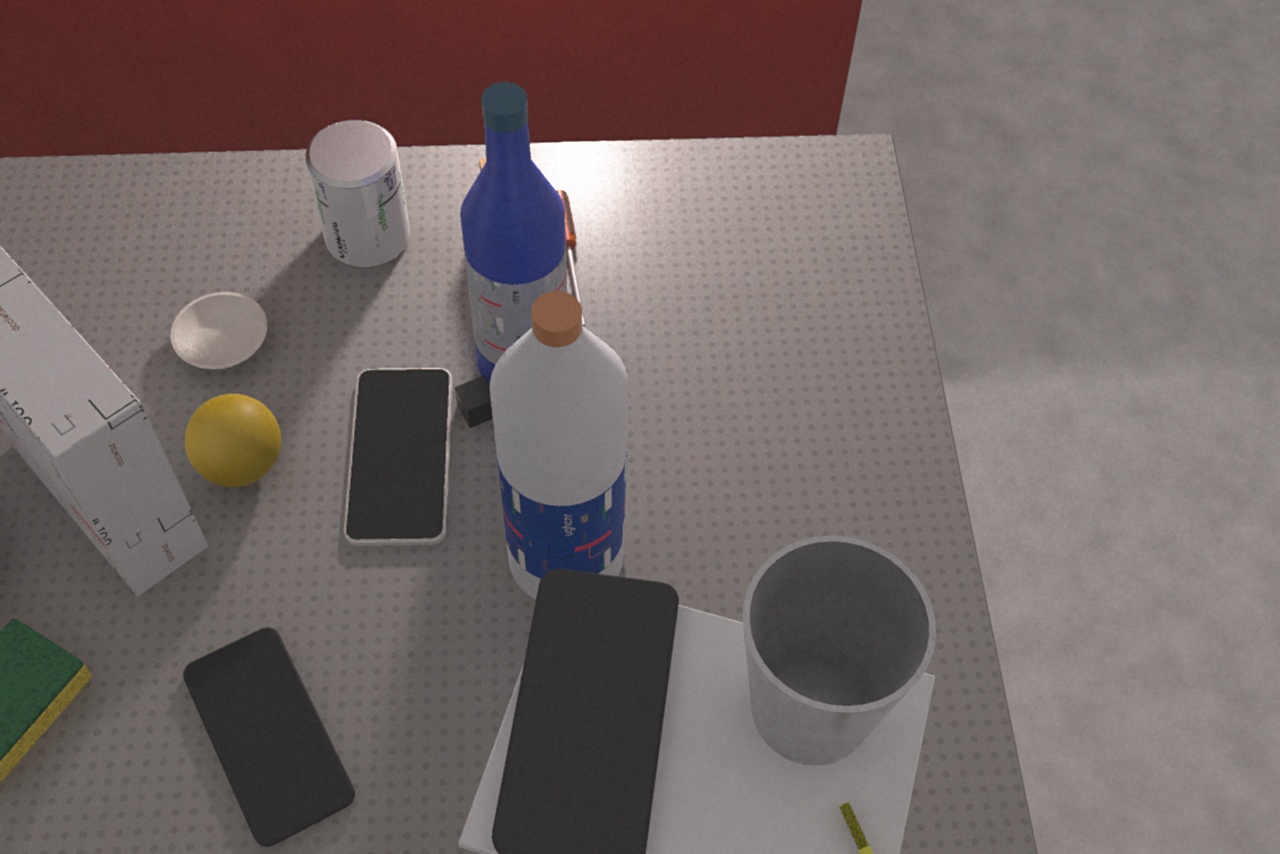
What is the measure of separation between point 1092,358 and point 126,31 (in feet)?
4.643

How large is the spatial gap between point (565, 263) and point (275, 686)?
375 mm

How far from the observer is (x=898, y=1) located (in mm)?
2614

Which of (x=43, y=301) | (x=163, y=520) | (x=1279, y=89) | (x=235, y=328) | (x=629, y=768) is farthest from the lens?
(x=1279, y=89)

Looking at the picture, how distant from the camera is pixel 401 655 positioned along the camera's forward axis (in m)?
1.093

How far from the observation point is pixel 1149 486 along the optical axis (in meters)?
2.096

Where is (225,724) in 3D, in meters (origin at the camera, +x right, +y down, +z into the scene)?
(-0.293, 0.210, 1.053)

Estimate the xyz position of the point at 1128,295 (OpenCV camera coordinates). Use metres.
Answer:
(0.747, -0.201, 2.277)

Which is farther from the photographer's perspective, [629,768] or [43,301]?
[43,301]

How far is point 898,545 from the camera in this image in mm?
1152

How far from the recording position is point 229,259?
128.5 centimetres

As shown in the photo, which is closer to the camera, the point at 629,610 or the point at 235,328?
the point at 629,610

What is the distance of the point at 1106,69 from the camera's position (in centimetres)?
253.6

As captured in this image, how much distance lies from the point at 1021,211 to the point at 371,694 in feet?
5.268

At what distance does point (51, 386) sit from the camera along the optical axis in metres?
0.971

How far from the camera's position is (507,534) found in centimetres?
107.8

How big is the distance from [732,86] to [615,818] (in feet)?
3.579
